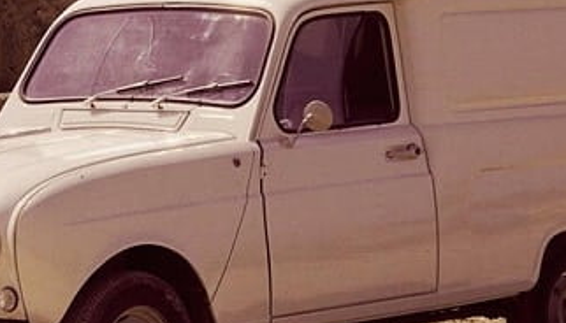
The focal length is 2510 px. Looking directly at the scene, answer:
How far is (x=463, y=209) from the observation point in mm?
9936

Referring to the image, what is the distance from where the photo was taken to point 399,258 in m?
9.65

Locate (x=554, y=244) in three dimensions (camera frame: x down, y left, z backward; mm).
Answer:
(345, -1124, -10499)

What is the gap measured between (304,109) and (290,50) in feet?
0.77

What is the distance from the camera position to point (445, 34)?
1007 centimetres

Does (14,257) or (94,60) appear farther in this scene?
(94,60)

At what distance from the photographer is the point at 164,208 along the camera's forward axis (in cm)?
874

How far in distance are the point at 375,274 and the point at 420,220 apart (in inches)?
12.8

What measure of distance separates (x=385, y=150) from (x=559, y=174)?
1104mm

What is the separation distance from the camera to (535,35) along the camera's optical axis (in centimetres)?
1052

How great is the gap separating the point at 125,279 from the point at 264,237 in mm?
708

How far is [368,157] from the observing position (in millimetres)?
9576

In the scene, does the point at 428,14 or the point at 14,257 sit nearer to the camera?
the point at 14,257

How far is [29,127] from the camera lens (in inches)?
391

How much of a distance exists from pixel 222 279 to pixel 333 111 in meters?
0.99

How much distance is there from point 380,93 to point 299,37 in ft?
1.47

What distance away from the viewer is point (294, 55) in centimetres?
955

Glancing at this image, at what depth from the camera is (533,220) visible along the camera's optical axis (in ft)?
33.8

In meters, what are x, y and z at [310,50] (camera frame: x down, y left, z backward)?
(-0.43, -0.10, -9.63)

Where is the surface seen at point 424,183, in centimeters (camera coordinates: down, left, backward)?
(8, -55, -978)
